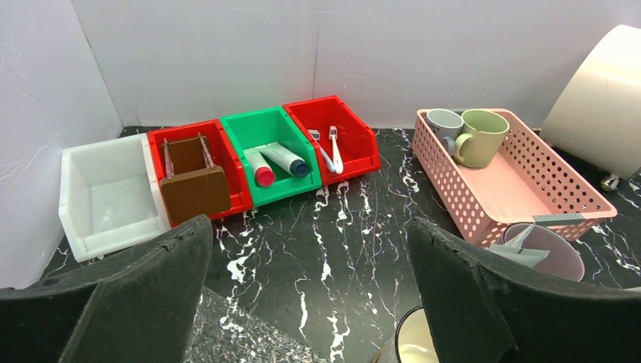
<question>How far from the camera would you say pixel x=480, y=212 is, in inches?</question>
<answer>~18.2 inches.</answer>
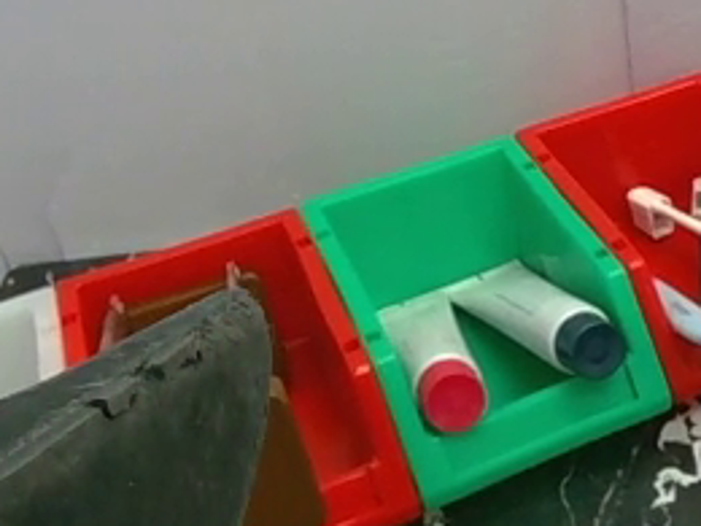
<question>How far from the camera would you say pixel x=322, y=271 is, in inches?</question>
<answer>~22.5 inches.</answer>
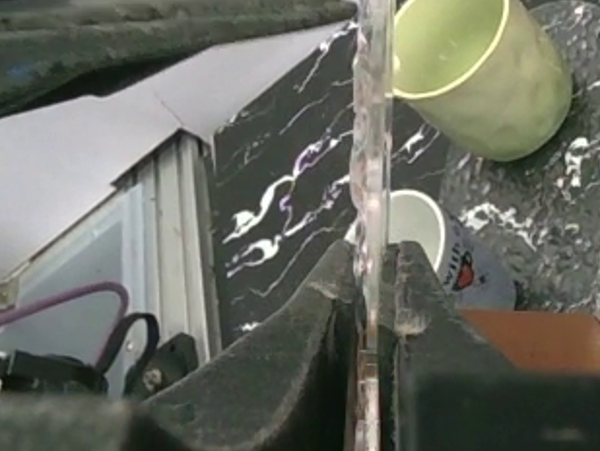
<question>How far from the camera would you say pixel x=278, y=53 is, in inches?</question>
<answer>~28.1 inches.</answer>
